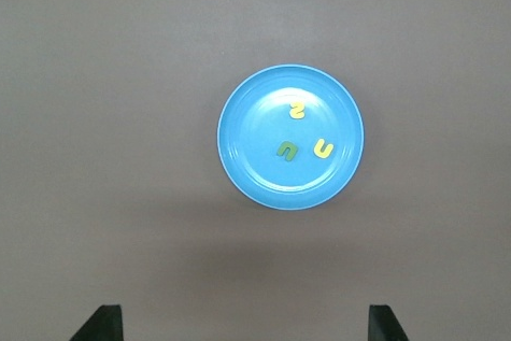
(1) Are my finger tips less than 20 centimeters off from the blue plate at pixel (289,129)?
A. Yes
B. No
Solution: B
